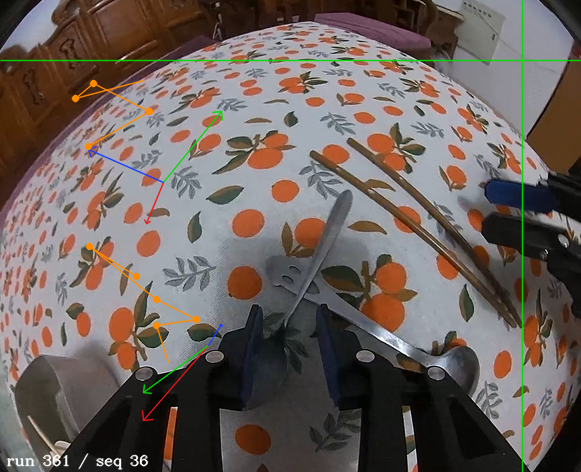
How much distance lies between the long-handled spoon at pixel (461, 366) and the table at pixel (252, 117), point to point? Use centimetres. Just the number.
25.7
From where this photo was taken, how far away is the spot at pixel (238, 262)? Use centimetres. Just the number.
14.4
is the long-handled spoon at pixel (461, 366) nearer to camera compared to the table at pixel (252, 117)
Yes.
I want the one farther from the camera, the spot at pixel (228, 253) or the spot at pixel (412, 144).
spot at pixel (412, 144)
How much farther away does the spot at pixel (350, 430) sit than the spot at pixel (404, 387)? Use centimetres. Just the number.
3.4
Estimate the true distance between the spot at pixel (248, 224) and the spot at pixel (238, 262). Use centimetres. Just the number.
2.7
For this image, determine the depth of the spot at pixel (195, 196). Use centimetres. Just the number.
16.9
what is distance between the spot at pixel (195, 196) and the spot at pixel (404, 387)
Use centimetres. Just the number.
17.4
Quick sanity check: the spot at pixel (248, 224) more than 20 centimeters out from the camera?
No.
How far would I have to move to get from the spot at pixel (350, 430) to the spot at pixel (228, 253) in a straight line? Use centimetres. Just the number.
13.1
